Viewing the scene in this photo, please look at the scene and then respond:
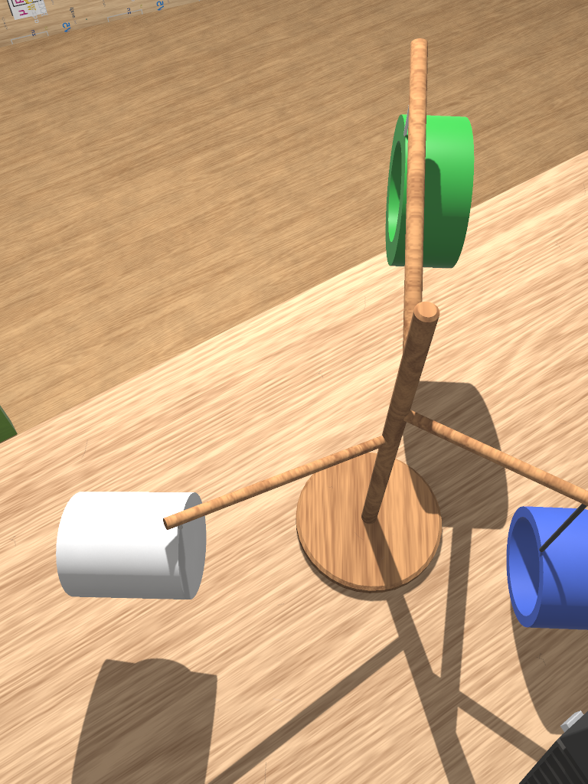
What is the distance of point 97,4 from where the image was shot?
2.230 metres

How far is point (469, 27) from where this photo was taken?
2297mm

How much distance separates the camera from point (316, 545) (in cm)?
64.4

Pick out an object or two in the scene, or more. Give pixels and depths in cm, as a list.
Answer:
- mug (130, 546): 46.2 cm

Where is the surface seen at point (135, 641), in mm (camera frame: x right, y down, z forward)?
(-136, 213, 613)

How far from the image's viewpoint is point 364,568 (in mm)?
634

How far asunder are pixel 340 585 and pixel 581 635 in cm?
21.2

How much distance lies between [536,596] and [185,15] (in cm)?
227.6

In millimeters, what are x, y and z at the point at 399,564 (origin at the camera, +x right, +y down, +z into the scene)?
(93, 153, 636)

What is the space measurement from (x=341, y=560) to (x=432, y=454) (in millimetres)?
147

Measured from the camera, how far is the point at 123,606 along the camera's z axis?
24.72 inches

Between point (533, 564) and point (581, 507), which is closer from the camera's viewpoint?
point (581, 507)

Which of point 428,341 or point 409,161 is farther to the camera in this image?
point 409,161

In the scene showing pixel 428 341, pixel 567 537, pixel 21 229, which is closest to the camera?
pixel 428 341

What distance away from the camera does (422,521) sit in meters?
0.657

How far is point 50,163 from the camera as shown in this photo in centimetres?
195.7

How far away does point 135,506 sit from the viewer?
477mm

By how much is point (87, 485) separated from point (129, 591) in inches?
9.23
